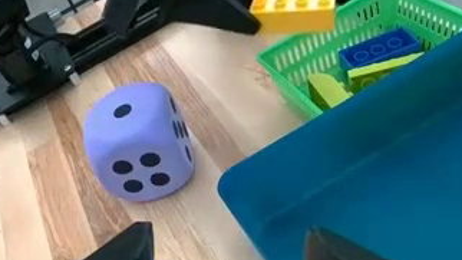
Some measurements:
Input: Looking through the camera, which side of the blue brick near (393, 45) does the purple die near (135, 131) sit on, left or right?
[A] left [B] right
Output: [A] left
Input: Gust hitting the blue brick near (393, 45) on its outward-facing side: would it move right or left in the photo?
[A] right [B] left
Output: [B] left
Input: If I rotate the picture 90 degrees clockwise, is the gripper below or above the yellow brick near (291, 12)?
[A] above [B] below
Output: [A] above
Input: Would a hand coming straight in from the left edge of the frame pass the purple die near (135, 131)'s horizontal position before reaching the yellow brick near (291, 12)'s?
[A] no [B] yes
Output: [B] yes
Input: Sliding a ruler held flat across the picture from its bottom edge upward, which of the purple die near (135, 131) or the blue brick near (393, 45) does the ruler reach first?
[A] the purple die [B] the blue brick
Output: [A] the purple die
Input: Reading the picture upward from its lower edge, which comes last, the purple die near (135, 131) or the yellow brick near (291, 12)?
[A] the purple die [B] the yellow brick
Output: [B] the yellow brick
